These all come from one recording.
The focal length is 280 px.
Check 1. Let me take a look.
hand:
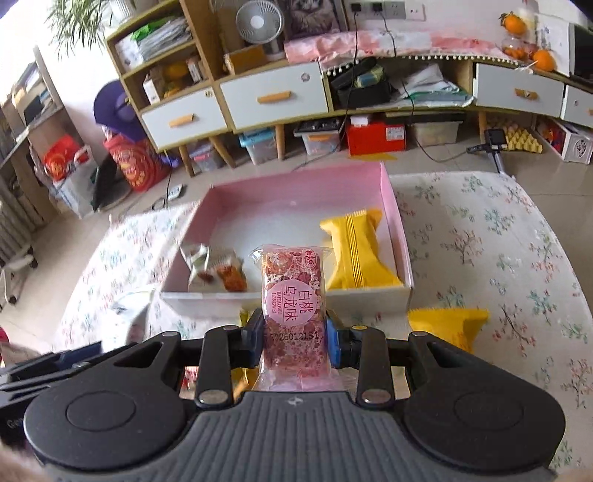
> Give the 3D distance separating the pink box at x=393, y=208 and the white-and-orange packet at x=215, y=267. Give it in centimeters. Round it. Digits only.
19
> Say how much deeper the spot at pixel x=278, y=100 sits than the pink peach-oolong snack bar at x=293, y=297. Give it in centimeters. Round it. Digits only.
73
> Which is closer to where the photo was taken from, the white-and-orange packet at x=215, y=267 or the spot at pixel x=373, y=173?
white-and-orange packet at x=215, y=267
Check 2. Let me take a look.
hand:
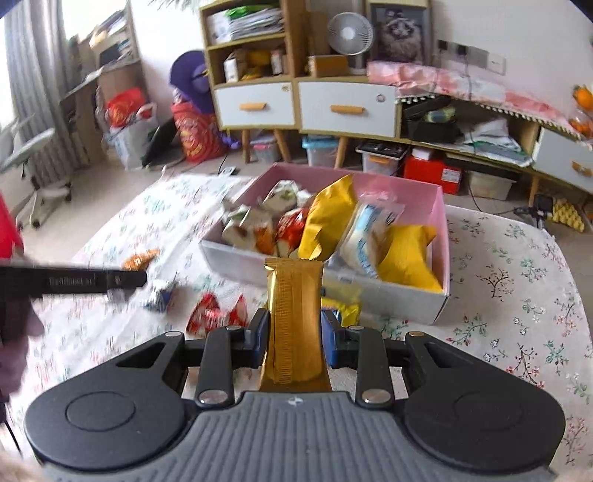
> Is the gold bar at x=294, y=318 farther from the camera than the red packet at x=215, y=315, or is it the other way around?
red packet
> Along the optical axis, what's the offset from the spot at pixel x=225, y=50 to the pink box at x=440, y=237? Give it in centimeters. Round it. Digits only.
-66
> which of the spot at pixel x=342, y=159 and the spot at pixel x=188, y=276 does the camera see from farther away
spot at pixel x=342, y=159
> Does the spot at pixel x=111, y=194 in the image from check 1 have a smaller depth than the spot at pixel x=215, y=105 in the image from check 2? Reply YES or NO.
NO
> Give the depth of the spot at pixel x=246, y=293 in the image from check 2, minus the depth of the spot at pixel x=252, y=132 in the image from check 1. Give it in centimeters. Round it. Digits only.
-75
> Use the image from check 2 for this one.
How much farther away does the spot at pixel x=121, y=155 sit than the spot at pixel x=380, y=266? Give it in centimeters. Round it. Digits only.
115
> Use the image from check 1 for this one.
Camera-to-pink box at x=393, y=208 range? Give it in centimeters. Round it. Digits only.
28
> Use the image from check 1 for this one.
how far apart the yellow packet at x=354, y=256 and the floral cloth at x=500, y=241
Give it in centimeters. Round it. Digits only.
19
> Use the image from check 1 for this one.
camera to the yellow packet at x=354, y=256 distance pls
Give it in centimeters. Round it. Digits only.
24
